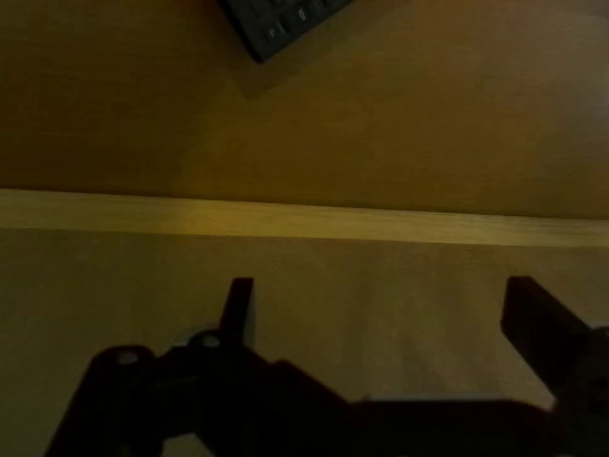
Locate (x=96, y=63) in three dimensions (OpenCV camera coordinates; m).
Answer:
(-0.118, -0.094, 0.263)

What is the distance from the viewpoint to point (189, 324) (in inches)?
9.33

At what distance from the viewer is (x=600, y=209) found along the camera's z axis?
40.7 cm

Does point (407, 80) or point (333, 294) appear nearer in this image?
point (333, 294)

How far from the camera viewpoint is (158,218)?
295mm

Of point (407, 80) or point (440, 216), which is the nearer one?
point (407, 80)

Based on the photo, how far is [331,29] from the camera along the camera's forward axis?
0.28m

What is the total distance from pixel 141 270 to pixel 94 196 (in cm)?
7.7

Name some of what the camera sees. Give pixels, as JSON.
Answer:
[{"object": "brown panel", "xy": [394, 317]}]

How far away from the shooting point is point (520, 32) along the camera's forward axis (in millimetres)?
304

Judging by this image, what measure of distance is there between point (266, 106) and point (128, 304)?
0.15 metres

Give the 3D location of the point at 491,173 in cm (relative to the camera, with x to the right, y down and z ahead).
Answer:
(14.4, -4.2, 36.2)

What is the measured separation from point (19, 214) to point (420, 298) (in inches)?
9.65

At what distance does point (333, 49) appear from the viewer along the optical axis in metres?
0.29

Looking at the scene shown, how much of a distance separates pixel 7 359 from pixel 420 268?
9.42 inches

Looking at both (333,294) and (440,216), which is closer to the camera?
(333,294)

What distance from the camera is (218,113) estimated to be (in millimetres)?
293

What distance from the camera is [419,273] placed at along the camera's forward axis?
1.019 feet
